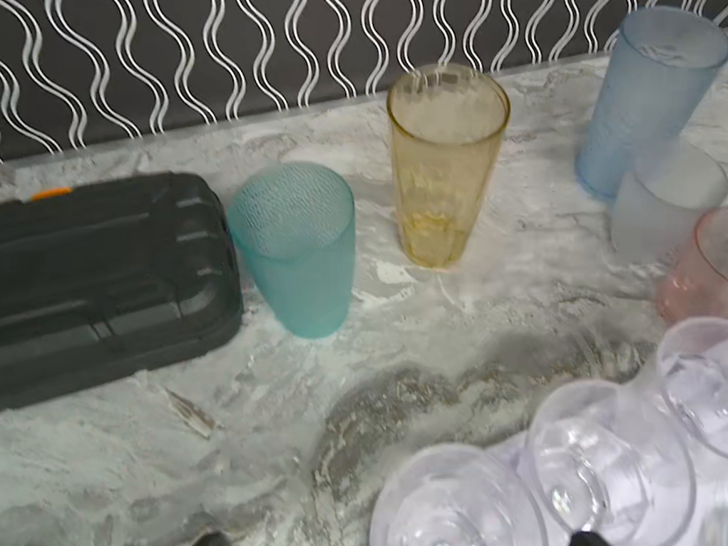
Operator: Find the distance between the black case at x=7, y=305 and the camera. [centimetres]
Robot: 31.5
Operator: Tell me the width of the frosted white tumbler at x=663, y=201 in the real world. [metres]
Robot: 0.064
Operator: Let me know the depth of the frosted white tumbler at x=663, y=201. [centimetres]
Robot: 36.3
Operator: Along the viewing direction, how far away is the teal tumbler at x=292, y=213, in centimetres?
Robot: 34.1
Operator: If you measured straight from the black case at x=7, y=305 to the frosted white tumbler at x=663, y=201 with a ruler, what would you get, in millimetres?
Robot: 466
